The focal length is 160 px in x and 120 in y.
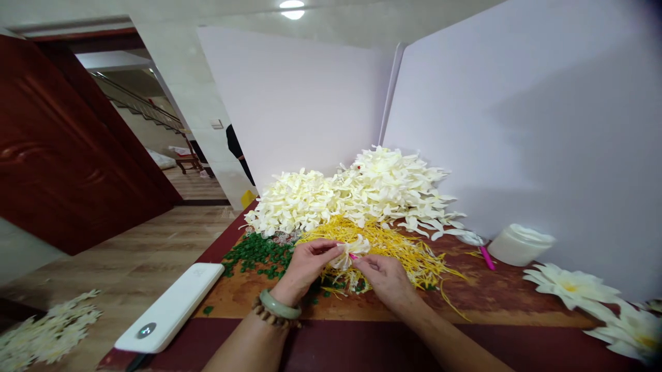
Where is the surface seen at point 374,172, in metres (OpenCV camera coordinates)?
(0.139, -0.047, 0.442)

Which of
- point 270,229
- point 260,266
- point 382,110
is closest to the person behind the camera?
point 260,266

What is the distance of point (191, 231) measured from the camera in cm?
177.6

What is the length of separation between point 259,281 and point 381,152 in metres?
0.523

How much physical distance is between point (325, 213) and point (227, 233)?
0.308 m

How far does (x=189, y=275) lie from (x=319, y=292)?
0.861 ft

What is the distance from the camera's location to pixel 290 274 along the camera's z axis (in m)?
0.238

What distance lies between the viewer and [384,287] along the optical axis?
0.727 ft

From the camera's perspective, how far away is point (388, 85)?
20.06 inches

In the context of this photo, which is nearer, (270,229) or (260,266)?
(260,266)

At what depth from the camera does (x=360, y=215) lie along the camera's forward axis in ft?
1.472

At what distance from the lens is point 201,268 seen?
1.103ft

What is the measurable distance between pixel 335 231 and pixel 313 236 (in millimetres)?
56

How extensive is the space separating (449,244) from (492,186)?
505mm

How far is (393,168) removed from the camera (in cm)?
42.5

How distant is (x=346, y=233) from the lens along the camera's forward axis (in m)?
0.394

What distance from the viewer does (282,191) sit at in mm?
483

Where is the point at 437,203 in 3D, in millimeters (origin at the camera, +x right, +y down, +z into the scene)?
(340, 69, 482)

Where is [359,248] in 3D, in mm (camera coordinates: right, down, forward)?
(69, 161, 314)

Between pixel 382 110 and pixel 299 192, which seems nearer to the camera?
pixel 299 192

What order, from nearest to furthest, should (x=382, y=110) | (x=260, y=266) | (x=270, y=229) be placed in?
(x=260, y=266)
(x=270, y=229)
(x=382, y=110)

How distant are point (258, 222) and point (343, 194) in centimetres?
29.1
